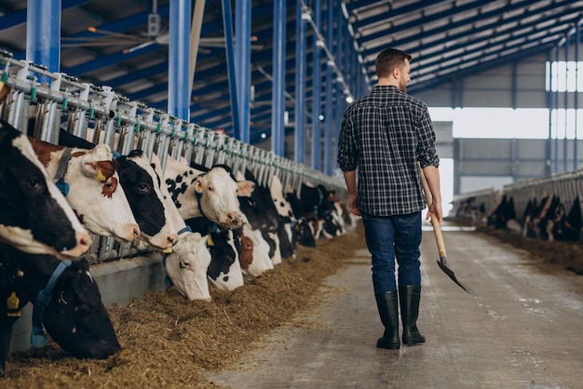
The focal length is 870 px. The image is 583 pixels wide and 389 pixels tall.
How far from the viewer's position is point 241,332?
6020mm

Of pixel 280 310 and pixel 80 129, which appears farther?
pixel 280 310

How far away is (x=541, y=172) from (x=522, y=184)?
27498 mm

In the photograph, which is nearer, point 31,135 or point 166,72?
point 31,135

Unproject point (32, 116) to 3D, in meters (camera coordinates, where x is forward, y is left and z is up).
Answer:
(5.34, 1.59, 0.48)

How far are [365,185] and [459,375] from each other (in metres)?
1.66

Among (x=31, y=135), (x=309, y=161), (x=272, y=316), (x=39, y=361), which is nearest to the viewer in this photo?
(x=39, y=361)

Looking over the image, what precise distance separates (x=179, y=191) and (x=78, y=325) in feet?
11.0

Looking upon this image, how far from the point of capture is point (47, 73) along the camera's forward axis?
5340mm

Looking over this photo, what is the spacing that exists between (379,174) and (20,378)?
2.99 metres

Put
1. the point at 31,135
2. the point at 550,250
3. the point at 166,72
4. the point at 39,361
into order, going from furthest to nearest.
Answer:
the point at 166,72
the point at 550,250
the point at 31,135
the point at 39,361

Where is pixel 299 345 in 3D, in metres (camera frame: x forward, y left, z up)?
(5.78, -0.05, -1.01)

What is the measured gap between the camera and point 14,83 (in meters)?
4.85

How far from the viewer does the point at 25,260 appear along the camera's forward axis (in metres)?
4.27

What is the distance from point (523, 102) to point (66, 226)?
2029 inches

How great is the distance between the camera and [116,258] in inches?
273

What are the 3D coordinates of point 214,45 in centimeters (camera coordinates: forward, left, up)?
(1956, 173, 336)

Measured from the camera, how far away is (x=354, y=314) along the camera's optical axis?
7398mm

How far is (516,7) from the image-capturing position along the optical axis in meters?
37.9

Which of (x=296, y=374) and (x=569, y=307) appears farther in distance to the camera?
(x=569, y=307)

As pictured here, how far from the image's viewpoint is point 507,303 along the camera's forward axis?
827cm

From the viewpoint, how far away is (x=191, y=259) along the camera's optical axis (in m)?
6.75

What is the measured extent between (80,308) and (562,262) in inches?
411
